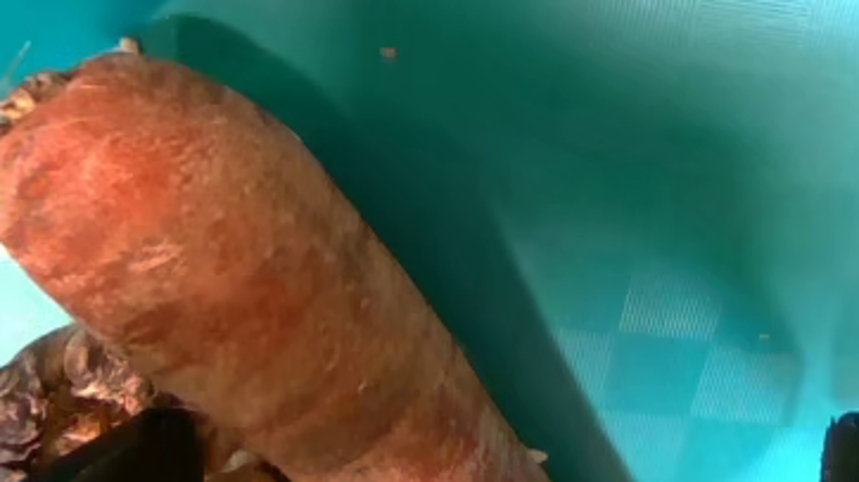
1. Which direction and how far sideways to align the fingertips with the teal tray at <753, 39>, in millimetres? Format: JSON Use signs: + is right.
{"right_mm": 27}
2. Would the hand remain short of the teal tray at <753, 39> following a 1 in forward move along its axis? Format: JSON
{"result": false}
